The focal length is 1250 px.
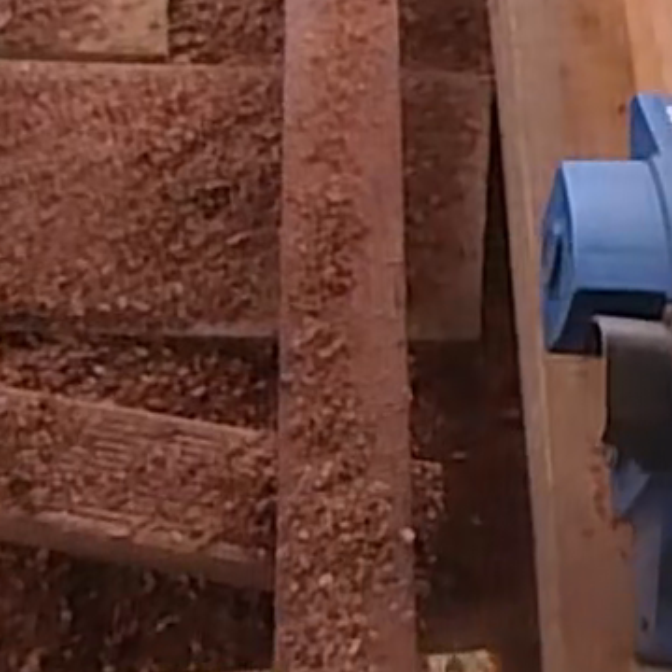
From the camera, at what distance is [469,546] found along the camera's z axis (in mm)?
641

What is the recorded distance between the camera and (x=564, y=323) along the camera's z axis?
508 millimetres

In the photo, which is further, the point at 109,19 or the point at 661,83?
the point at 109,19

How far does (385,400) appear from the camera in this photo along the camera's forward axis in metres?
0.623

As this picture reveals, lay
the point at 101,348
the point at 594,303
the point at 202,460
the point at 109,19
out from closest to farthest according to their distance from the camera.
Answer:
1. the point at 594,303
2. the point at 202,460
3. the point at 101,348
4. the point at 109,19

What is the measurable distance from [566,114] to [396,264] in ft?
0.393

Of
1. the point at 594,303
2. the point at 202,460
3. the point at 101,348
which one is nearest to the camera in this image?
the point at 594,303

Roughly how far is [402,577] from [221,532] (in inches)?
3.59

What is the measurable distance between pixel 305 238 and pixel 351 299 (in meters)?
0.045

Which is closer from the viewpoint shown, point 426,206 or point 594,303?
point 594,303

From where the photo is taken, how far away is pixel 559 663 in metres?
0.546

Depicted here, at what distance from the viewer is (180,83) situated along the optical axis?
756 mm

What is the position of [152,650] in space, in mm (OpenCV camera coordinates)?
(-92, 158, 622)

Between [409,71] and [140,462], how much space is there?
0.296 m

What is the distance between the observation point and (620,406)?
0.484 meters

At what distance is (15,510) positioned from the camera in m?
0.607

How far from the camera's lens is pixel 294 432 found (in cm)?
61.5

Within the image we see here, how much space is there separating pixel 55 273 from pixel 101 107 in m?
0.112

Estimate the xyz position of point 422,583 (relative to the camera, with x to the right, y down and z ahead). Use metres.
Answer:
(0.042, 0.118, 0.591)

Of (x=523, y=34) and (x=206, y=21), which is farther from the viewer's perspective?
(x=206, y=21)

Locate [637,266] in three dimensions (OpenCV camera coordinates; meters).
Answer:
(0.121, -0.028, 0.501)

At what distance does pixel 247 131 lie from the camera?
739 mm

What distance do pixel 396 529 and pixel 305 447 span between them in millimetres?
61
